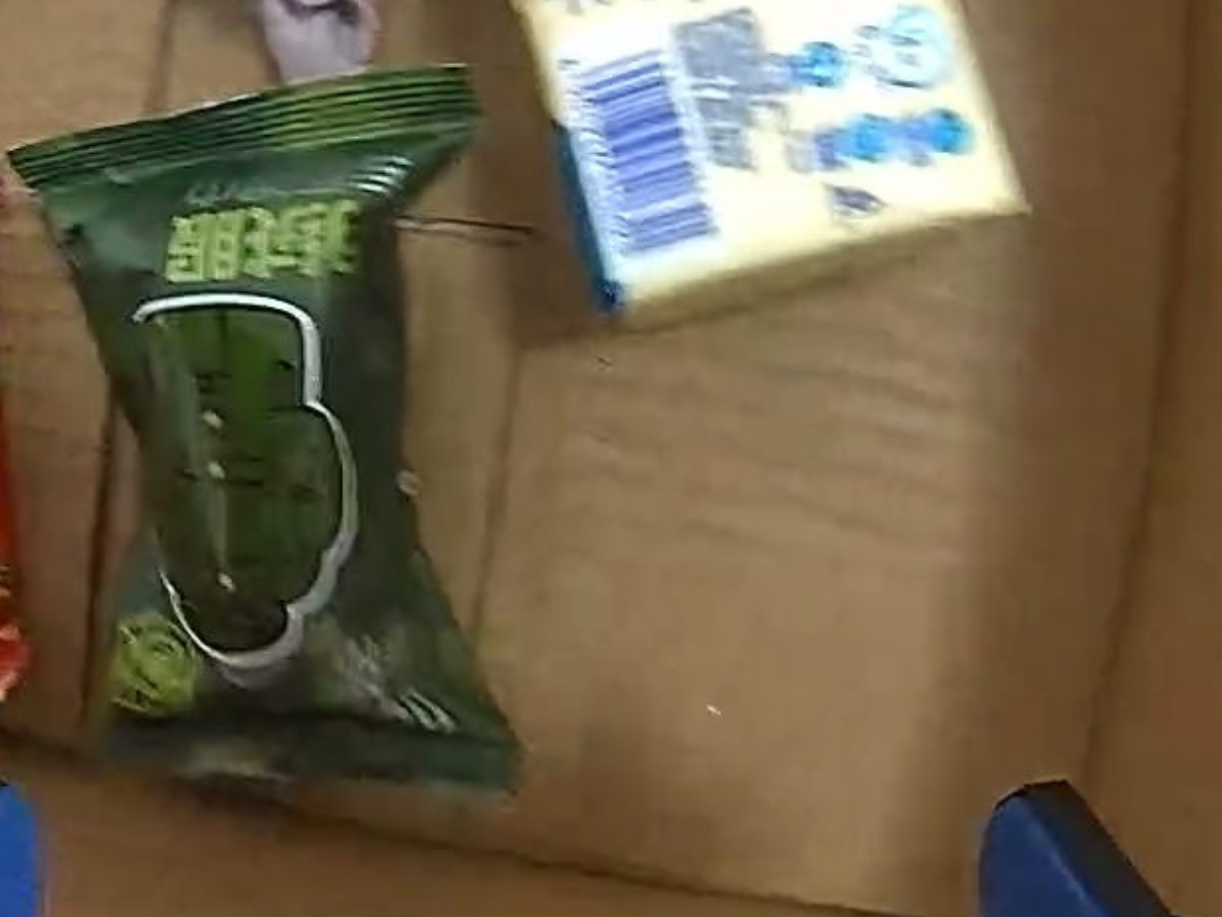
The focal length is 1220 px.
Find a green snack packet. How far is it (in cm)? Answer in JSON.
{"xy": [280, 622], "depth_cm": 18.7}
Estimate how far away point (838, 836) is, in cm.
21.0
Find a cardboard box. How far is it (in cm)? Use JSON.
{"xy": [765, 94], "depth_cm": 16.1}
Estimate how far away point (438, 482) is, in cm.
22.0
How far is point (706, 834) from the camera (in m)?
0.214
